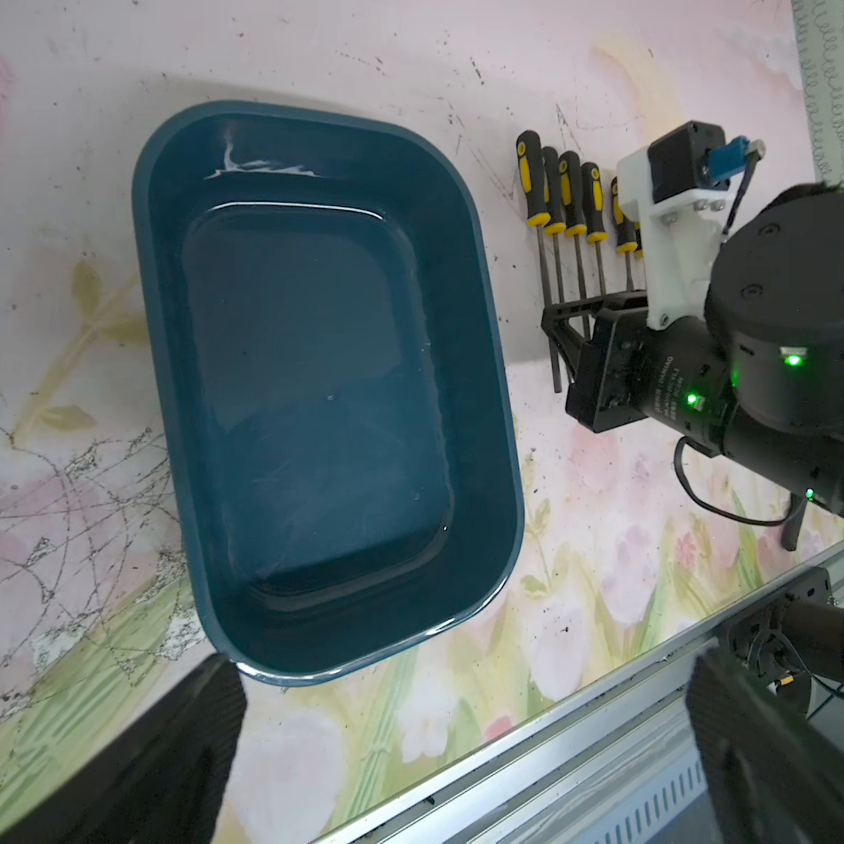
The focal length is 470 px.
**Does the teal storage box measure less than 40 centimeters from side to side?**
Yes.

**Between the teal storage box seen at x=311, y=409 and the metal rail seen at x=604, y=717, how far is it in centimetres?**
31.6

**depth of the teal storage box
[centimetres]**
27.8

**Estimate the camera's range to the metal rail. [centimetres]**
37.2

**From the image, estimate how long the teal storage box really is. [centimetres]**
24.7

